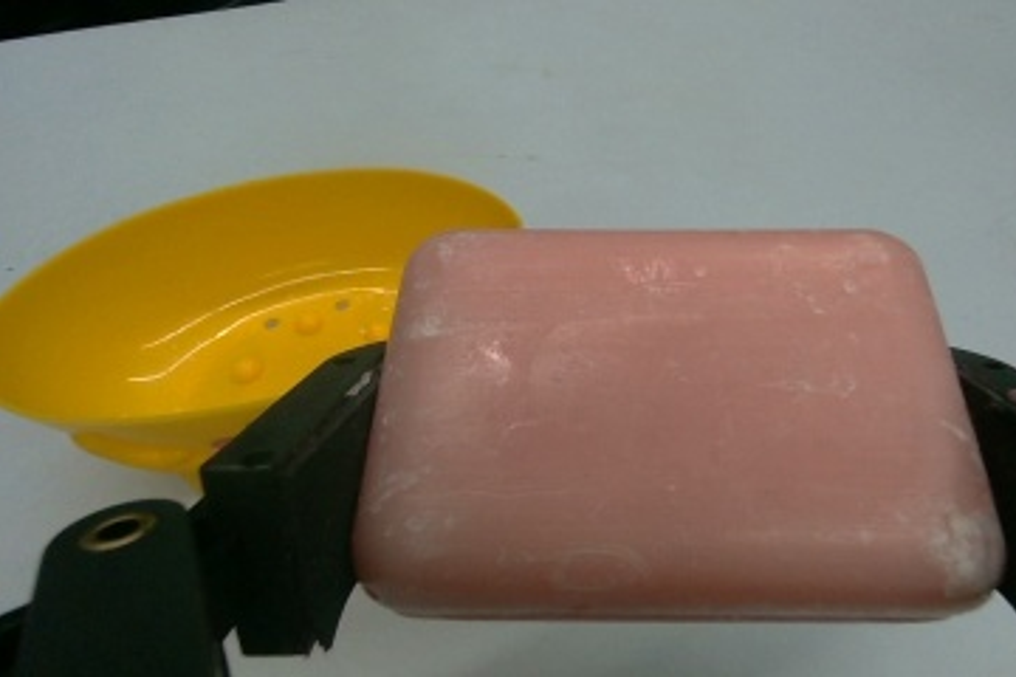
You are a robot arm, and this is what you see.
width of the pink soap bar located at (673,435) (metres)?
0.047 m or so.
